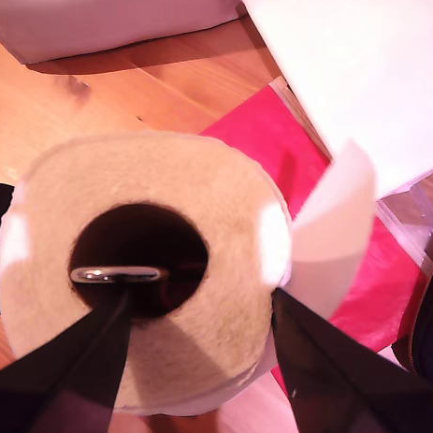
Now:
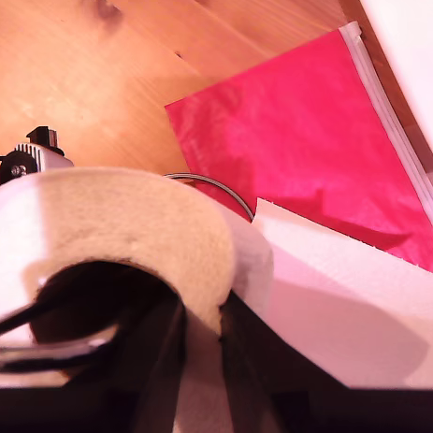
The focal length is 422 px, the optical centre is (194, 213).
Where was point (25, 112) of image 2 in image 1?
[10, 175]
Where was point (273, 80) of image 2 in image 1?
[219, 134]
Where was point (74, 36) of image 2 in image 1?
[50, 109]
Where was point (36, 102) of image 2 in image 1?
[19, 166]
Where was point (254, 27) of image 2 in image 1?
[200, 92]
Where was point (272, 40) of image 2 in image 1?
[216, 102]
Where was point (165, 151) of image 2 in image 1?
hidden
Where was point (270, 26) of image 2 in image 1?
[213, 91]
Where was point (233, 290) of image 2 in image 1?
moved
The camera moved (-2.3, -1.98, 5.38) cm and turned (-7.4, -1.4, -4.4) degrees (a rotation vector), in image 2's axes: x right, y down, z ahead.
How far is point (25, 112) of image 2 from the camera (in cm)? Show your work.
Match in image 1: (10, 175)
Lens distortion: small
With the camera's turn undone = (10, 175) rotated by (7.4, 1.4, 4.4) degrees = (24, 106)
Shift in y = 106 − 112 = -6 px, too small to triangulate
Estimated depth ≈ 40.7 cm
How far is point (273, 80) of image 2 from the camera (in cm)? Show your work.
Match in image 1: (219, 134)
Lens distortion: small
With the camera's turn undone = (219, 134) rotated by (7.4, 1.4, 4.4) degrees = (239, 78)
Shift in x = 239 − 273 = -34 px
Pixels from centre = 239 − 194 = 45 px
Depth = (focal length × move right − pixels from centre × move ahead) / shift = (422 × (-2.3) − 45 × 5.38) / (-34) = (-970.6 − 242.1) / (-34) = -1212.7 / (-34) = 35.7 cm
